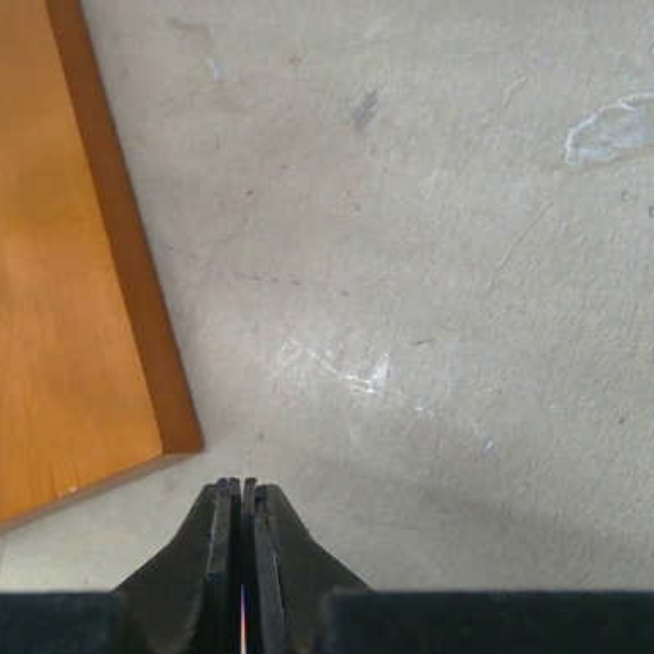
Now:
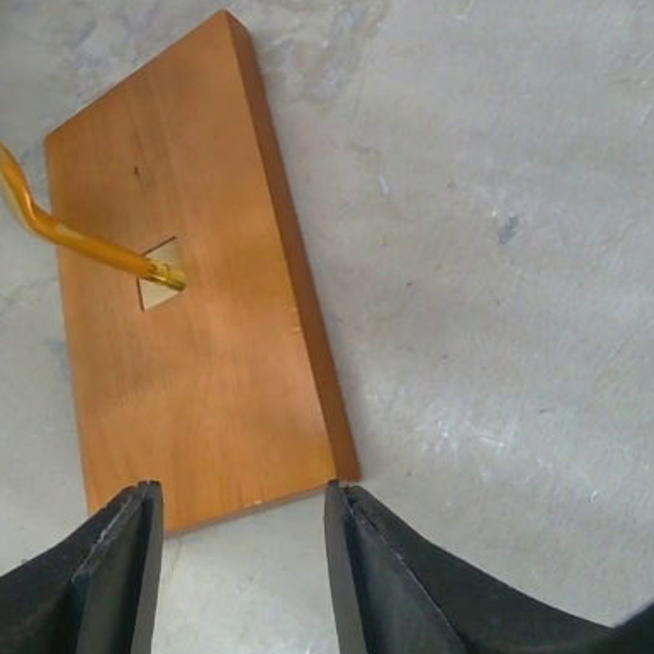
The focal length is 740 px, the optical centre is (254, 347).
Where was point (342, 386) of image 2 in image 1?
[176, 331]
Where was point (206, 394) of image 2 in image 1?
[8, 356]
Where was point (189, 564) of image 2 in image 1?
[15, 569]
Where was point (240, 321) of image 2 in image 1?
[42, 258]
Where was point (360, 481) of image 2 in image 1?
[206, 453]
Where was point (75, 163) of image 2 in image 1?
out of view
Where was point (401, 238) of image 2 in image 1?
[238, 135]
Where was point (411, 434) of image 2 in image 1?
[261, 385]
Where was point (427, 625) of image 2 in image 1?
on the gripper
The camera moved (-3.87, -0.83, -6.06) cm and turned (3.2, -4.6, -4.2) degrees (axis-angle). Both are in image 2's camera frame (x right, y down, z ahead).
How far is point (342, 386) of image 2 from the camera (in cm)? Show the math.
In image 1: (176, 331)
Lens distortion: small
With the camera's turn undone = (176, 331) rotated by (-3.2, 4.6, 4.2) degrees = (236, 369)
Disparity in x = 236 − 342 = -106 px
Pixels from centre = 236 − 254 = -18 px
Depth = (focal length × move right − pixels from centre × move ahead) ÷ disparity = (740 × (-3.87) − (-18) × (-6.06)) ÷ (-106) = (-2863.8 − 109.08) ÷ (-106) = -2972.88 ÷ (-106) = 28.0 cm
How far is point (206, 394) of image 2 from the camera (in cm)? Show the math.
In image 1: (8, 356)
Lens distortion: small
With the camera's turn undone = (8, 356) rotated by (-3.2, 4.6, 4.2) degrees = (71, 381)
Disparity in x = 71 − 206 = -135 px
Pixels from centre = 71 − 254 = -183 px
Depth = (focal length × move right − pixels from centre × move ahead) ÷ disparity = (740 × (-3.87) − (-183) × (-6.06)) ÷ (-135) = (-2863.8 − 1108.98) ÷ (-135) = -3972.78 ÷ (-135) = 29.4 cm
